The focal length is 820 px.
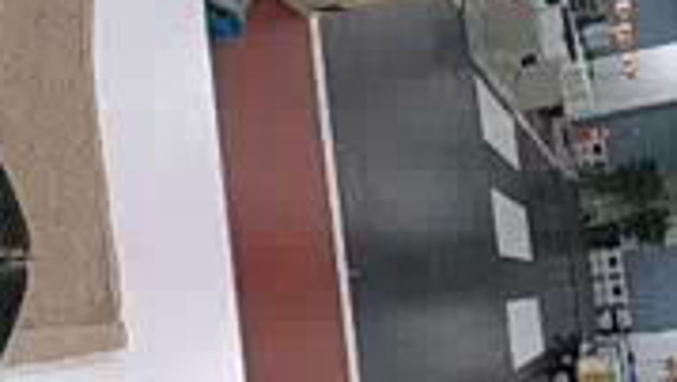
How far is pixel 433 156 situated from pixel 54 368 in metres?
4.720

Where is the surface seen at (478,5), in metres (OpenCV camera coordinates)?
(1.125, -1.495, 6.874)

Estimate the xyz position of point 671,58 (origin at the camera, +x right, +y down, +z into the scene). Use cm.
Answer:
(559.1, -220.7, 1429.2)

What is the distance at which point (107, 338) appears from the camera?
0.437m

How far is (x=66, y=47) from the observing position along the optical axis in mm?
443

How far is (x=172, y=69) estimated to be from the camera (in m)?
0.569

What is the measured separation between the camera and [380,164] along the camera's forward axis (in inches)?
155.67

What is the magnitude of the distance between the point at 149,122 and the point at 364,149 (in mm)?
3210

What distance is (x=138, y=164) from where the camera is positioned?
510 mm

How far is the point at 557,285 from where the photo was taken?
34.259 feet

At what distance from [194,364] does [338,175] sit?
2.804 metres

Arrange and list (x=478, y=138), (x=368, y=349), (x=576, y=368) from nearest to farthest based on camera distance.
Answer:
(x=368, y=349)
(x=478, y=138)
(x=576, y=368)

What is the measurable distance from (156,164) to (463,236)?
509.0cm

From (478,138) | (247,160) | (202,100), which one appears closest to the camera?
(202,100)

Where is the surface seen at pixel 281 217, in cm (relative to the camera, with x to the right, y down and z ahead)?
(-19.2, 9.1, 272.3)

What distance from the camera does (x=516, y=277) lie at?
289.08 inches

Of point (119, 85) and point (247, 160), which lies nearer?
point (119, 85)

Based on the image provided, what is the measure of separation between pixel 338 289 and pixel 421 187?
5.480 ft

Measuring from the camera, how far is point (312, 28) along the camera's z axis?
3300 mm

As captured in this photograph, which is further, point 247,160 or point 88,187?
point 247,160

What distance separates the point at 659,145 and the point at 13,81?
1510.8 centimetres

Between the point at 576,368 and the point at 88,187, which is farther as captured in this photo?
the point at 576,368

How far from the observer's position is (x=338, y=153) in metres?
3.372
